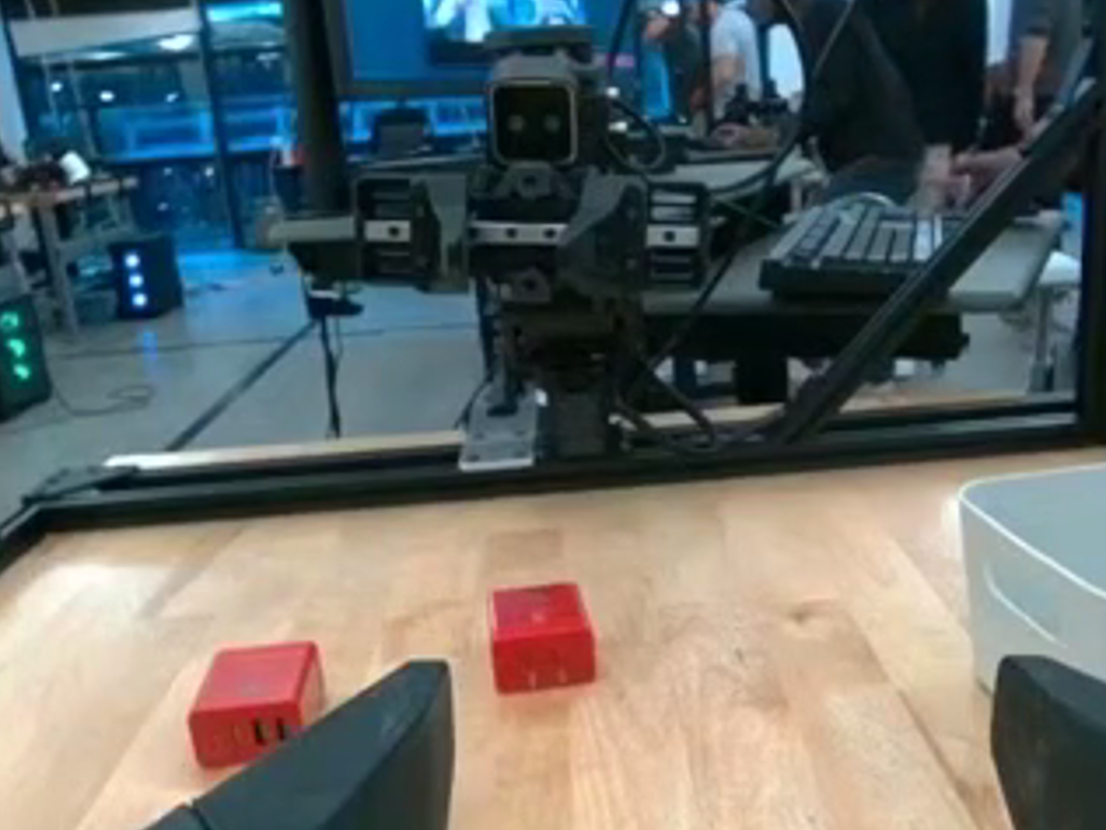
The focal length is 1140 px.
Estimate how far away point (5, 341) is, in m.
4.632
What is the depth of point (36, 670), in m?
0.565
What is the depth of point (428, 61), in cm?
119.9
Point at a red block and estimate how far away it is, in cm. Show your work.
Position in the image: (540, 625)
Opposite edges: (490, 643), (588, 634)
Size in the image = sqrt((588 - 490)^2 + (643 - 634)^2) = 98 px
Physical size ≈ 4.4 cm
Distance = focal length * physical size / size in the image = 1140 * 4.4 / 98 = 51.2 cm
